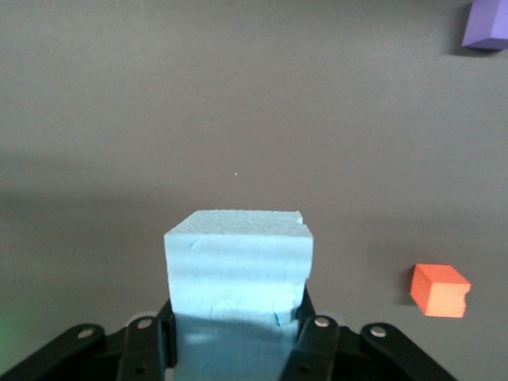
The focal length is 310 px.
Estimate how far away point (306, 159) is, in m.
0.492
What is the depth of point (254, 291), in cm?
11.5
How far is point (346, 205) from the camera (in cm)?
50.9
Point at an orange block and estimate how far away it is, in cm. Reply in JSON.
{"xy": [439, 290], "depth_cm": 47.6}
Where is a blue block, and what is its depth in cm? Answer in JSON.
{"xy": [238, 279], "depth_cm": 11.4}
